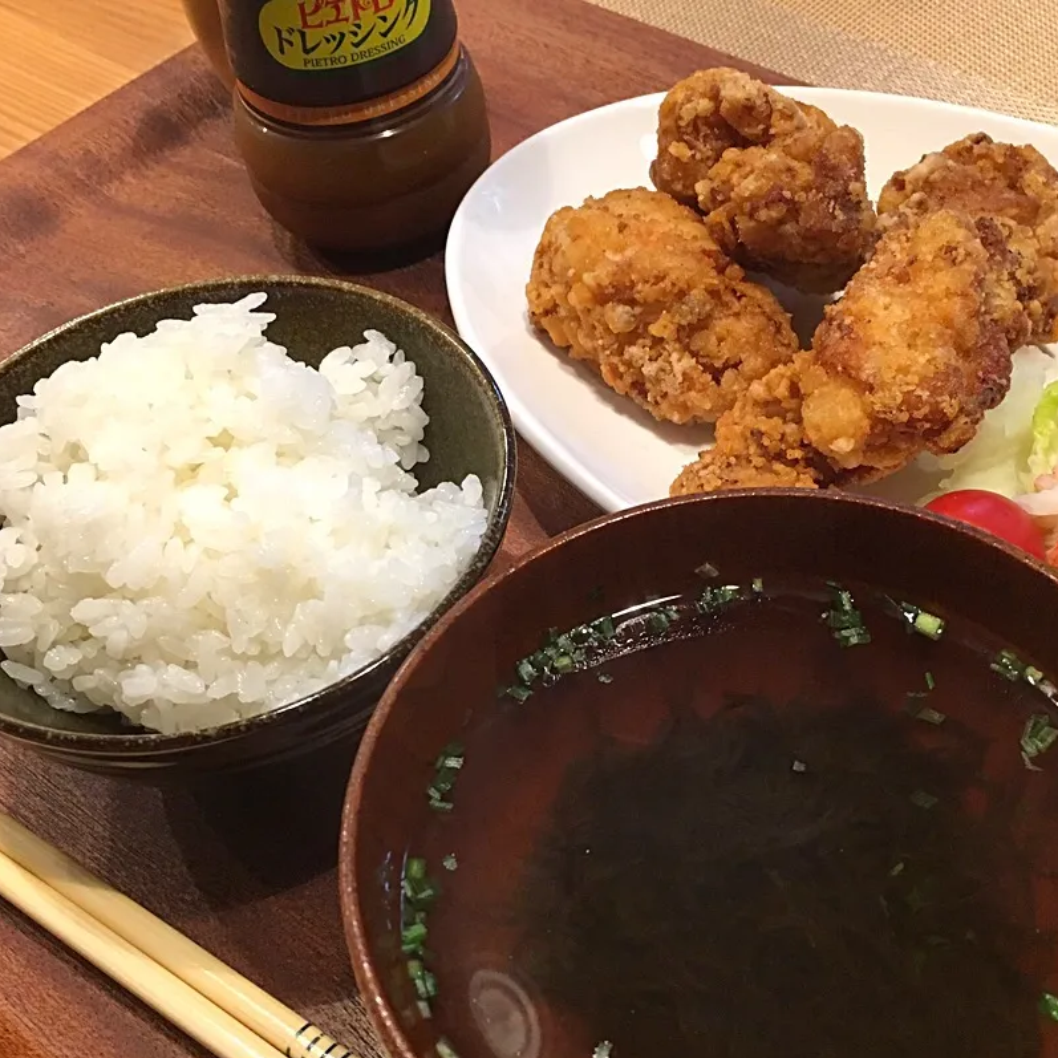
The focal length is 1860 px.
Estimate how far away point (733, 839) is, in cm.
26.5
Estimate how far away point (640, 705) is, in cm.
28.0
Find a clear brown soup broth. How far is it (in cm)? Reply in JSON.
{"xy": [779, 927], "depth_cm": 25.6}
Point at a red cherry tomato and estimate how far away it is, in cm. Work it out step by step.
Pixel: (992, 518)
Opposite edges: (939, 495), (1045, 542)
Apparent size = √((1045 − 939)² + (542 − 495)²) = 116 px
Real size ≈ 2.1 cm
Distance from the camera = focal length × real size ÷ apparent size = 1860 × 2.1 ÷ 116 = 33.7 cm
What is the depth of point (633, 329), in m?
0.36
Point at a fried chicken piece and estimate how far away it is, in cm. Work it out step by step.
Pixel: (879, 369)
Opposite edges: (675, 494), (1012, 258)
Apparent size = √((1012 − 675)² + (494 − 258)²) = 411 px
Real size ≈ 7.4 cm
Distance from the camera = focal length × real size ÷ apparent size = 1860 × 7.4 ÷ 411 = 33.5 cm
